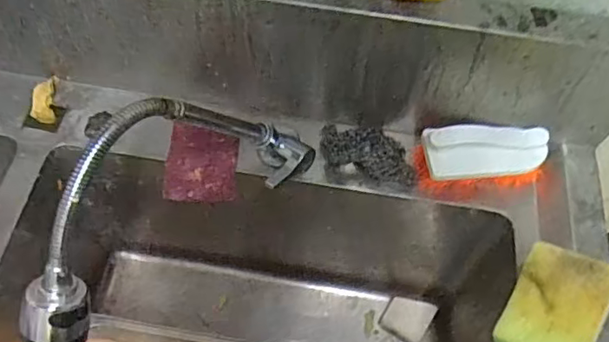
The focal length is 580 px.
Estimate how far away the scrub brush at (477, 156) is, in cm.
60.9
